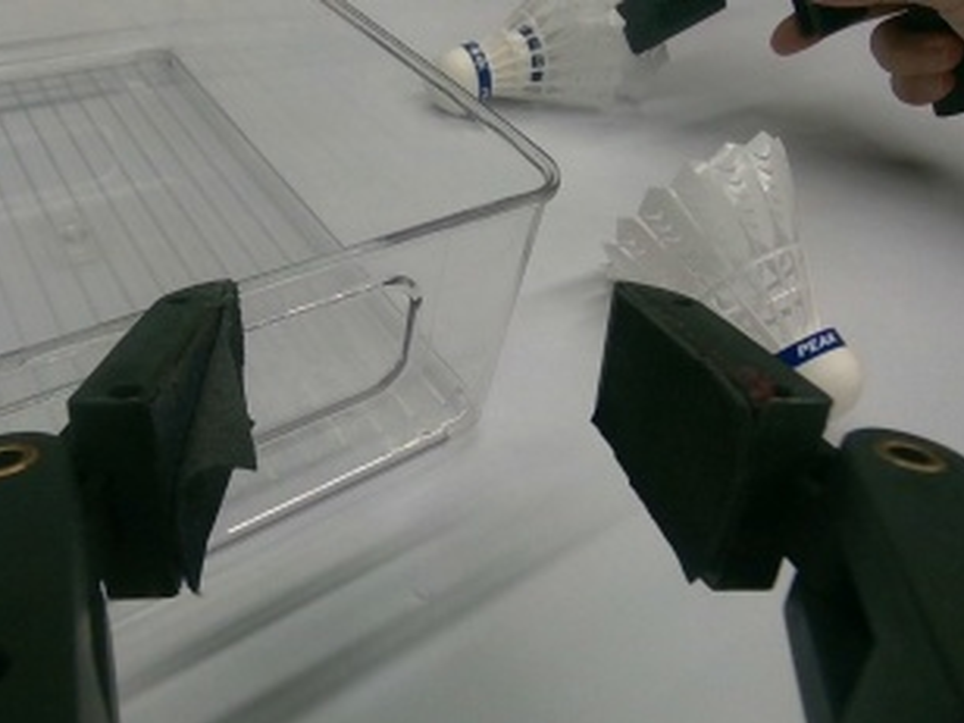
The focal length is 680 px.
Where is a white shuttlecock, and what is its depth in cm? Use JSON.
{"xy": [558, 57], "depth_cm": 29.7}
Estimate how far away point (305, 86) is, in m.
0.316
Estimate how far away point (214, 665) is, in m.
0.144
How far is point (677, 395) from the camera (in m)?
0.089
